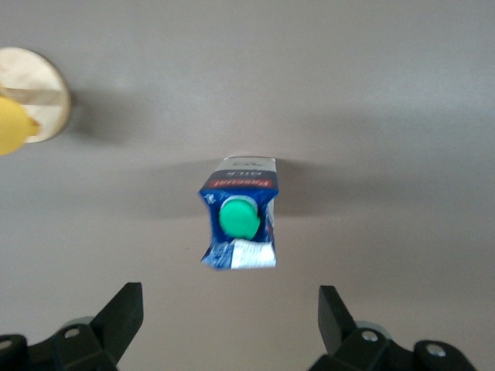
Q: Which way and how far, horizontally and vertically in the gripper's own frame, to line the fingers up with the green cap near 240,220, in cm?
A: Move 0.2 cm right and 2.7 cm up.
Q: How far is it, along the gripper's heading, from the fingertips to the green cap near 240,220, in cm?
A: Still 9.3 cm.
